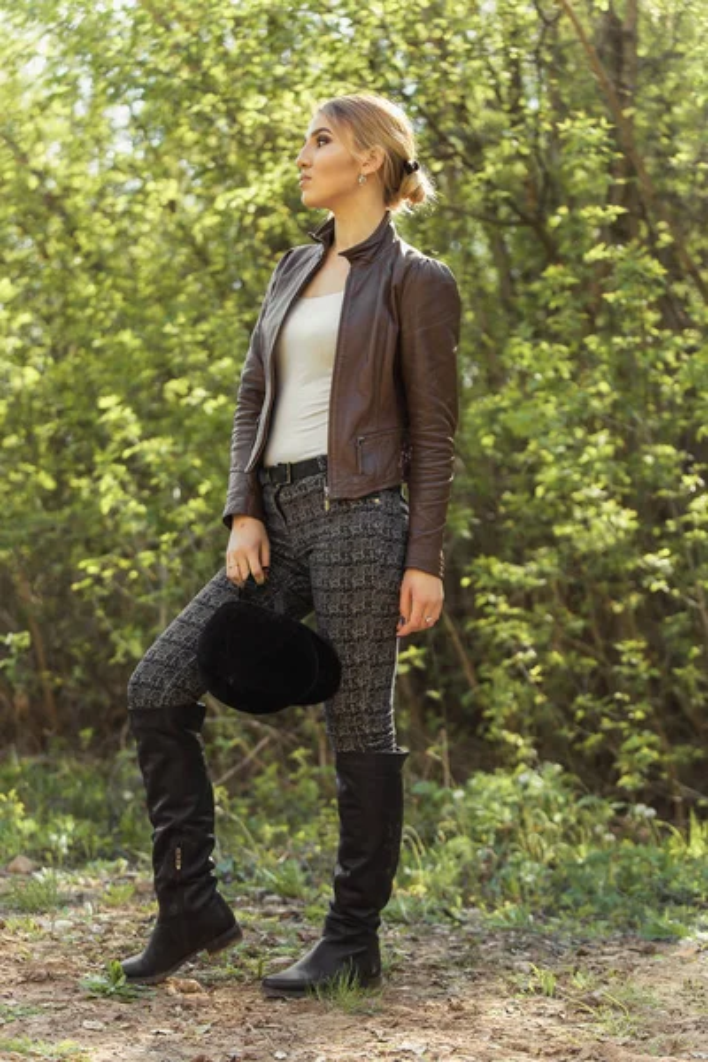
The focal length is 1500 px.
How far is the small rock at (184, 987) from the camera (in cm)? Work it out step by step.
Opposite edges: (167, 986), (204, 988)
Real size: about 9.2 cm
Size in pixels = sqrt((204 - 167)^2 + (988 - 986)^2) = 37 px
Depth = focal length * real size / size in pixels = 1500 * 9.2 / 37 = 373.0 cm
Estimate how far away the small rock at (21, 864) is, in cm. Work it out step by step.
Opposite edges: (7, 864), (38, 867)
Real size: about 11.4 cm
Size in pixels = sqrt((38 - 7)^2 + (867 - 864)^2) = 31 px
Depth = focal length * real size / size in pixels = 1500 * 11.4 / 31 = 551.6 cm
